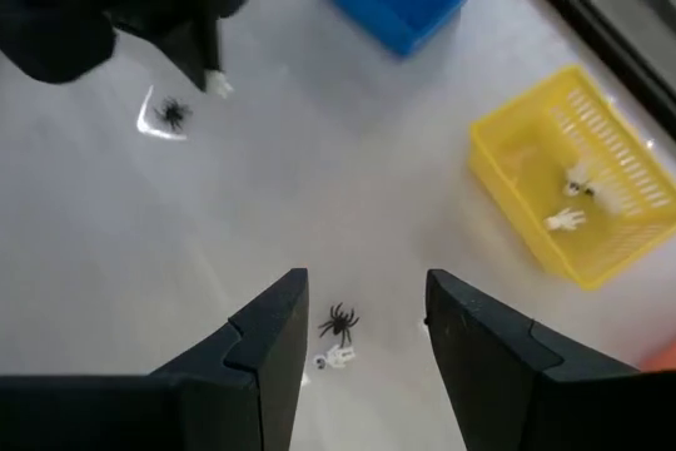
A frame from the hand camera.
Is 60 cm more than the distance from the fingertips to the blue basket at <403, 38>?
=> yep
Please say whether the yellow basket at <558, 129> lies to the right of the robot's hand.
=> yep
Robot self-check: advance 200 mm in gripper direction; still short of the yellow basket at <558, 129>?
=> yep
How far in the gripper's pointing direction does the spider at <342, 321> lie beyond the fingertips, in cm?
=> roughly 19.5 cm
